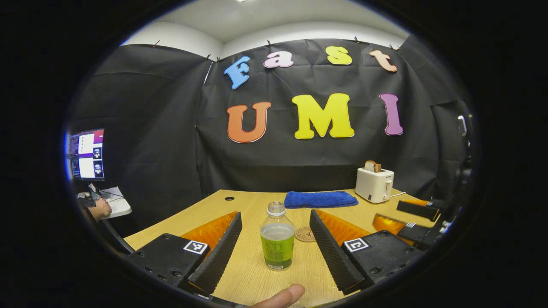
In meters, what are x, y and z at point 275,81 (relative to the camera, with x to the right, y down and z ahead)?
(0.014, -0.534, 0.734)

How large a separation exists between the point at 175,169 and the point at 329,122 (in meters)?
0.933

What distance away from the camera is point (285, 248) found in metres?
0.158

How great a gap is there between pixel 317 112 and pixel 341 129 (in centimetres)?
16.5

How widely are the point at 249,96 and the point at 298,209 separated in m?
0.763

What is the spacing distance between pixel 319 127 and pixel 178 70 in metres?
1.058

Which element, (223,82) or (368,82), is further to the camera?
(223,82)

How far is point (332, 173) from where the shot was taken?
26.15 inches

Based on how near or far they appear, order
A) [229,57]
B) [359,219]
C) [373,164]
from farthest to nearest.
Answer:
[229,57]
[373,164]
[359,219]

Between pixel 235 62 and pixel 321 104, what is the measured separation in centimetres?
78.0

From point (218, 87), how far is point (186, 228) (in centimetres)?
97.8

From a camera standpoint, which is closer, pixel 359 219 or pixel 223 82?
pixel 359 219

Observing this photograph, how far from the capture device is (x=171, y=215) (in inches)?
23.61

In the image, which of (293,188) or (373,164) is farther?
(293,188)

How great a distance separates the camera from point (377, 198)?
1.405ft

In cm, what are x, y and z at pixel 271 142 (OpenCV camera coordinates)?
(-1.1, -8.7, 72.7)

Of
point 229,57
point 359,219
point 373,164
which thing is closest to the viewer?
point 359,219

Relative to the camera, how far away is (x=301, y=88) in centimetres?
68.2

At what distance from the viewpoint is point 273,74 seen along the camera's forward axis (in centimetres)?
73.7

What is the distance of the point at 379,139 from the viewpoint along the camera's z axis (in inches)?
23.55

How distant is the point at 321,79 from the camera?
2.148 ft

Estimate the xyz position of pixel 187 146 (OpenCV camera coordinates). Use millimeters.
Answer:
(-550, -79, 752)

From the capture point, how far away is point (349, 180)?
2.149 ft
